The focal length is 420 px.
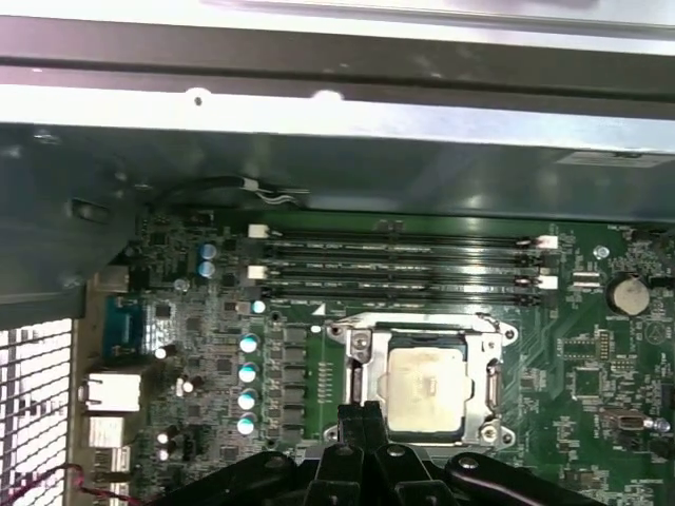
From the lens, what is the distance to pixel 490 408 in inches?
8.61

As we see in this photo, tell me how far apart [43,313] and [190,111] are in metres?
0.132

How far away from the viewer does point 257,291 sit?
204 millimetres

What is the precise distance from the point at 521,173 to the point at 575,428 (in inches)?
6.44

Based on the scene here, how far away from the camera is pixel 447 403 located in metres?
0.215

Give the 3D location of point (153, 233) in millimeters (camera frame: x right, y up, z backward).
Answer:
(-96, 13, -219)

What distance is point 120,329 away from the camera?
0.684 ft

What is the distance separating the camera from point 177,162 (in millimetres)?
146

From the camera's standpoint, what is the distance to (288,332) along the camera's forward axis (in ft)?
0.705

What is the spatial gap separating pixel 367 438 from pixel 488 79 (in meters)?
0.100

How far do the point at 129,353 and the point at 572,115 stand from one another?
0.702ft

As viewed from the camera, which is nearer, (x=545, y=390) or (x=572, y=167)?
(x=572, y=167)

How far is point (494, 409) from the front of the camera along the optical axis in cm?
21.9

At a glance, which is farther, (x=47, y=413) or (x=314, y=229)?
(x=314, y=229)

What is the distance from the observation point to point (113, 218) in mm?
156

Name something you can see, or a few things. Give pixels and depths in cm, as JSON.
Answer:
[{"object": "cpu cover", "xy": [361, 369], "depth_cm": 21.7}]

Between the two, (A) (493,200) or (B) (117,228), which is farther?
(A) (493,200)

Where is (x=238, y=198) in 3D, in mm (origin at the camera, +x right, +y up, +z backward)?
(-47, 29, -206)
